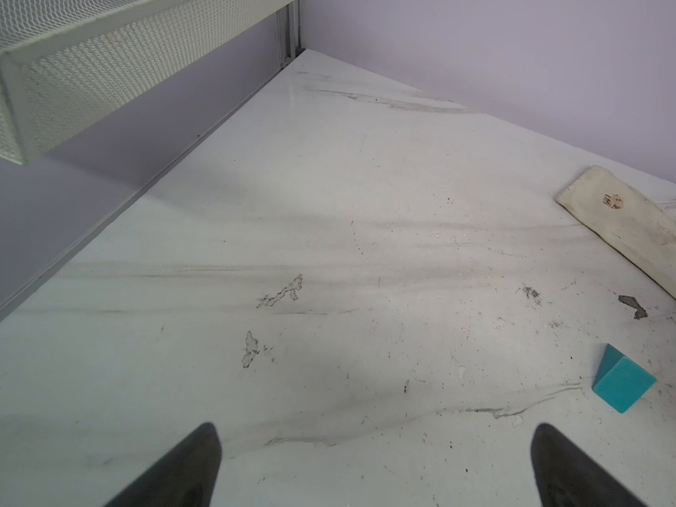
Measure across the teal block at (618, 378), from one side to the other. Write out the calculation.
Actual size: about 4.0 cm
Edge pixels: (603, 399), (633, 361)
Size in pixels = sqrt((633 - 603)^2 + (399 - 361)^2) = 48 px
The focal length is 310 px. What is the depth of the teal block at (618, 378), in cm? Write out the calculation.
Depth = focal length * actual size / size in pixels = 310 * 4.0 / 48 = 25.8 cm
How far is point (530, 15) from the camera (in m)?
0.434
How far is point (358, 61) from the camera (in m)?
0.542
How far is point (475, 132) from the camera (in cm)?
47.9
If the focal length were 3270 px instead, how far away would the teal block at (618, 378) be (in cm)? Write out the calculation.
Depth = focal length * actual size / size in pixels = 3270 * 4.0 / 48 = 272.5 cm
